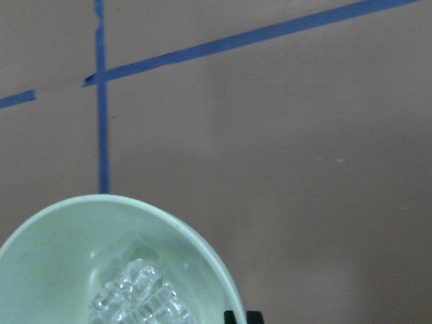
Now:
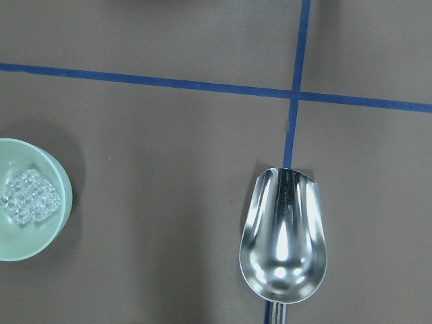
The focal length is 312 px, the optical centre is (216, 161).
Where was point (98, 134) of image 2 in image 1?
[307, 123]
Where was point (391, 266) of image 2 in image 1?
out of view
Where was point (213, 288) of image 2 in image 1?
out of view
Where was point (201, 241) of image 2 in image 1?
out of view
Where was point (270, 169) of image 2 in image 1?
out of view
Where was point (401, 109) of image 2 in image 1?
out of view
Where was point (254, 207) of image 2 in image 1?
out of view
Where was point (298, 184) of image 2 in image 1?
out of view
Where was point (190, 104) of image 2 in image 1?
out of view
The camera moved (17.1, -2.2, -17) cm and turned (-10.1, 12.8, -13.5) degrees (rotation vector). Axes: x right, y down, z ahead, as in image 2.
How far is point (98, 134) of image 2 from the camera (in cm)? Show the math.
Match in image 1: (307, 123)
Lens distortion: small
With the camera's turn undone = (307, 123) rotated by (10.1, -12.8, 13.5) degrees = (250, 83)
Shift in x = 250 - 98 = 152 px
Pixels from centre = 250 - 216 = 34 px
Depth = (focal length · move right - pixels from centre · move ahead) / shift = (312 · 17.1 - 34 · (-17)) / 152 = (5335.2 - (-578)) / 152 = 5913.2 / 152 = 38.9 cm
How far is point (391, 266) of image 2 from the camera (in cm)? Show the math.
Match in image 1: out of view, so can't triangulate
Estimated depth ≈ 37.5 cm
